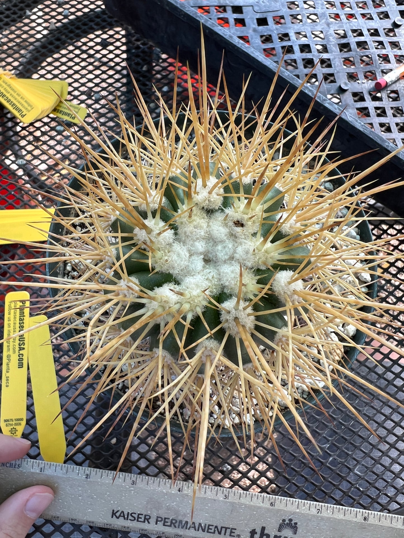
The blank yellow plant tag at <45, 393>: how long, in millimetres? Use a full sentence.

In the real world, the longest dimension of the blank yellow plant tag at <45, 393> is about 95 millimetres.

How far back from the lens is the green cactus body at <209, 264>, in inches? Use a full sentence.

The distance between the lens and the green cactus body at <209, 264> is 13 inches.

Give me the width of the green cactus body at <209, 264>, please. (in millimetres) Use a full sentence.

The green cactus body at <209, 264> has a width of 90 millimetres.

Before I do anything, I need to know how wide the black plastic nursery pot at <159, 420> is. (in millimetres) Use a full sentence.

The width across the black plastic nursery pot at <159, 420> works out to 191 millimetres.

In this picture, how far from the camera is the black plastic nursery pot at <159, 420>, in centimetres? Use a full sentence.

The z-distance from the camera to the black plastic nursery pot at <159, 420> is 38 centimetres.

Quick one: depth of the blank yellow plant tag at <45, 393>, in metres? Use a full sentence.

In this image, the depth of the blank yellow plant tag at <45, 393> is roughly 0.43 metres.

